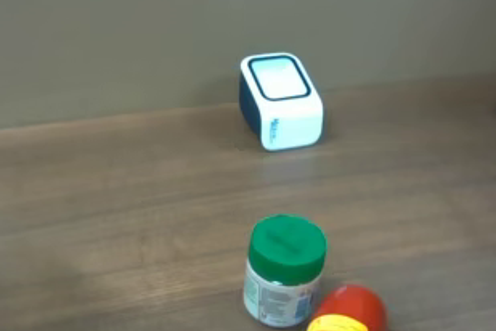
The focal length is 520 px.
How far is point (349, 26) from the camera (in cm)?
78.4
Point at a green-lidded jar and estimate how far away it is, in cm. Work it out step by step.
Position in the image: (286, 240)
Edge pixels: (275, 325), (293, 215)
Size in pixels = √((293 − 275)² + (325 − 215)²) = 111 px
True size ≈ 9.9 cm
Distance from the camera = focal length × true size / size in pixels = 520 × 9.9 / 111 = 46.4 cm
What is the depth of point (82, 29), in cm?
69.6
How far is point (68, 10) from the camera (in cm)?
67.6
